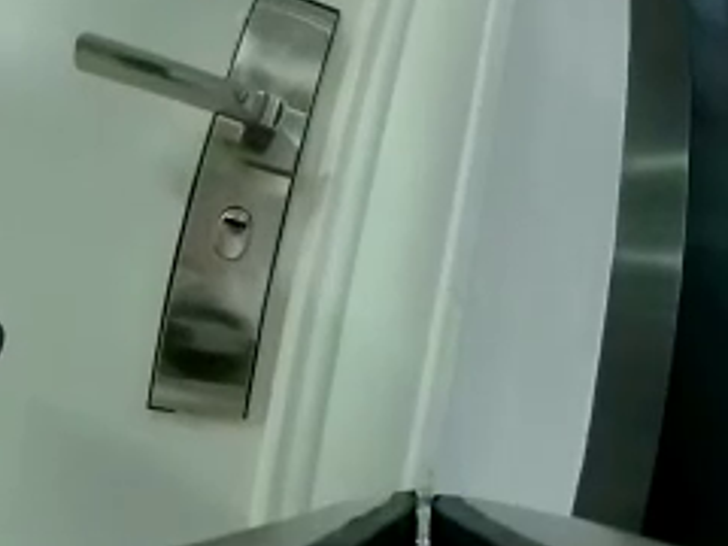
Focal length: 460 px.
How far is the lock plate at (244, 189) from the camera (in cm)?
31.9
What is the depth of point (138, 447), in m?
0.277
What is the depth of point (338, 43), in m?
0.347
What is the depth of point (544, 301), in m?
0.387
